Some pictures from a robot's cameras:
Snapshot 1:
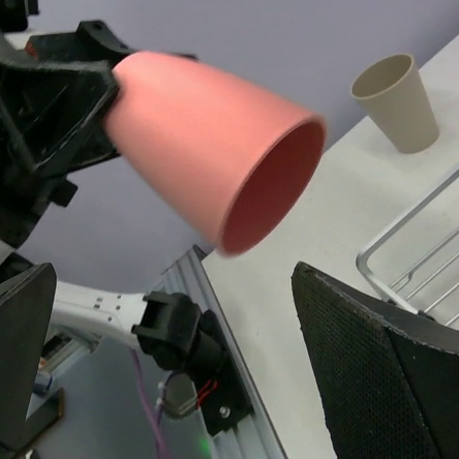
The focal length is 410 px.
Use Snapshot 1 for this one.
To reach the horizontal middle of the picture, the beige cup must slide left.
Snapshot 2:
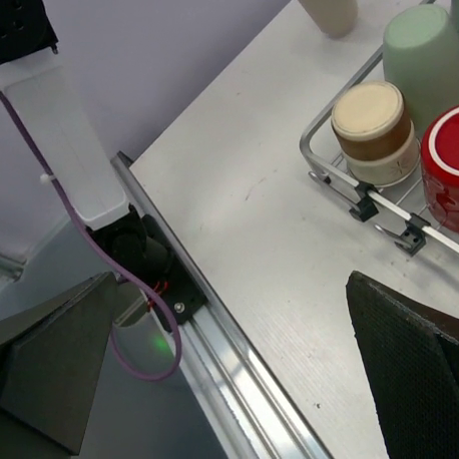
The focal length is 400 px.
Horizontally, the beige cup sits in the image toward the right.
